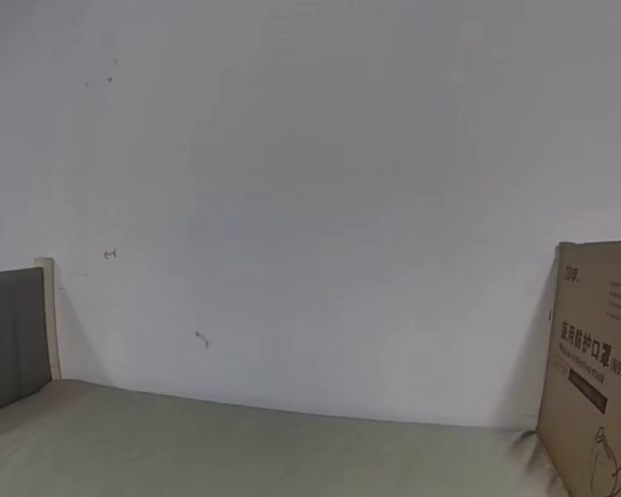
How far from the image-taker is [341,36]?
1.102 metres

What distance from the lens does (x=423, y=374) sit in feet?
3.376

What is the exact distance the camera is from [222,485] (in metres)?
0.705

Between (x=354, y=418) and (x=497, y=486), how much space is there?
0.432 meters

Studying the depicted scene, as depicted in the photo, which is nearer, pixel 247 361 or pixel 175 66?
pixel 247 361

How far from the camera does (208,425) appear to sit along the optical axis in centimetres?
97.7

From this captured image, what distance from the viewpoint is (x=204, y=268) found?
1190 mm

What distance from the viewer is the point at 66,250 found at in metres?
1.330

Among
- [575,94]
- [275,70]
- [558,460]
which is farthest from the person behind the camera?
[275,70]

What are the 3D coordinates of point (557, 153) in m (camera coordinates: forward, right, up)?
(0.950, 0.598, 0.265)

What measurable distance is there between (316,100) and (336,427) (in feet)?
2.715

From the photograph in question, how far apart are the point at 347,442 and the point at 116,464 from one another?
1.660ft

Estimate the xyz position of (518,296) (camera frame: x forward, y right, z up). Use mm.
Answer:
(971, 511, -110)

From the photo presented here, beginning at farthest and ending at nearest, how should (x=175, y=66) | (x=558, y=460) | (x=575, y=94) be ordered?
(x=175, y=66), (x=575, y=94), (x=558, y=460)

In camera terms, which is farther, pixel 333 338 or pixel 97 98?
pixel 97 98

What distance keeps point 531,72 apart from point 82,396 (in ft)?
4.955

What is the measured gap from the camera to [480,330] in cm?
99.5

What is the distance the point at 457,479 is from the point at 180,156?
42.87 inches

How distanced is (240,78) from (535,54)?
78.6 cm

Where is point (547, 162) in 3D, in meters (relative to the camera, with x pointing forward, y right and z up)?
(0.957, 0.571, 0.240)

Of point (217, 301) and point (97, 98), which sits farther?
point (97, 98)

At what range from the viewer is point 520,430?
3.057ft

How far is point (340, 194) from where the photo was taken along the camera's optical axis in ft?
3.584
